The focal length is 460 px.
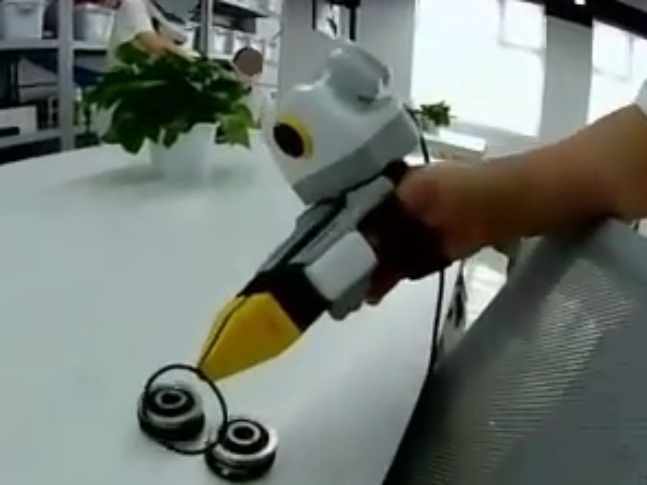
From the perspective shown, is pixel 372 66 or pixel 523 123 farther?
pixel 523 123

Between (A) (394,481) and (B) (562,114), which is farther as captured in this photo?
(B) (562,114)

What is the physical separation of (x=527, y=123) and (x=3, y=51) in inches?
210.05

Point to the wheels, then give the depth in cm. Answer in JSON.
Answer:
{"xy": [178, 411], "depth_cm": 25.8}

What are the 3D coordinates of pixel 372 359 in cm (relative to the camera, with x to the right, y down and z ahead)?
(4.4, 9.8, 38.8)

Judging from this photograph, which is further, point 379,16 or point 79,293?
point 379,16

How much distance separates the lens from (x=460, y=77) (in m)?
5.345

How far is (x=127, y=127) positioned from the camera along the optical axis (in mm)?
885

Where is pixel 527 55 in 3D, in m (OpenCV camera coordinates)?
(2.647, -2.325, 5.027)

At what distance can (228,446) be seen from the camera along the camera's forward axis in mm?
239

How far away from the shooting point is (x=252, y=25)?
15.115 ft

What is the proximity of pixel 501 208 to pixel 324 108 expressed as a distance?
0.419 feet

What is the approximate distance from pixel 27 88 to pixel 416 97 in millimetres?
4430

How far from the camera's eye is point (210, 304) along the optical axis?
0.439 metres

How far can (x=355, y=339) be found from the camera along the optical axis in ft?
1.364

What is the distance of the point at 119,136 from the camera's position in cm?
89.2

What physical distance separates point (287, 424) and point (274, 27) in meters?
5.201

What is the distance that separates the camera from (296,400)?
1.043 ft
